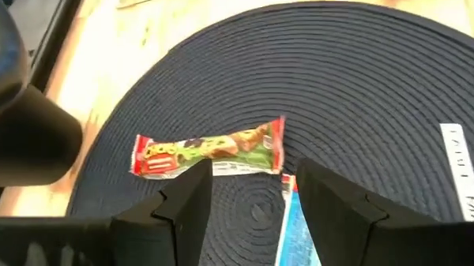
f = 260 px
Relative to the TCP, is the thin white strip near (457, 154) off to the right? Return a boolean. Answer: true
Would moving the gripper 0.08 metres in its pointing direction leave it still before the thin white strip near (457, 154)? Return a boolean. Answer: false
